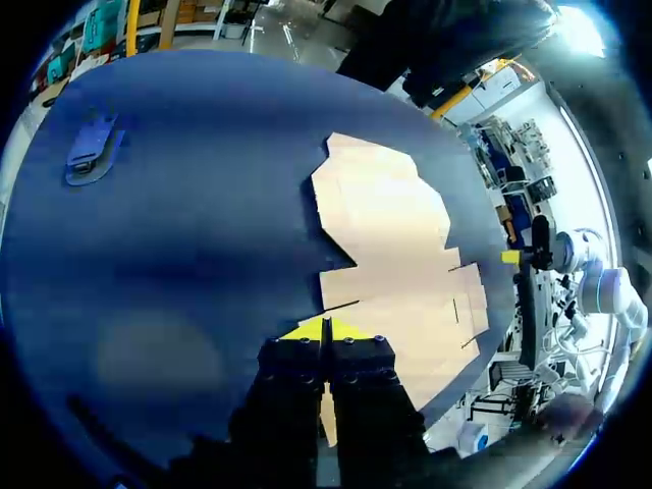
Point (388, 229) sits 266 millimeters from the camera.
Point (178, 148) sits 168 millimeters from the camera.
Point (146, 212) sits 139 millimeters from the camera.
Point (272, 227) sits 195 millimeters from the camera.
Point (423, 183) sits 350 millimeters from the camera.
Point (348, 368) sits 69 millimeters from the camera.
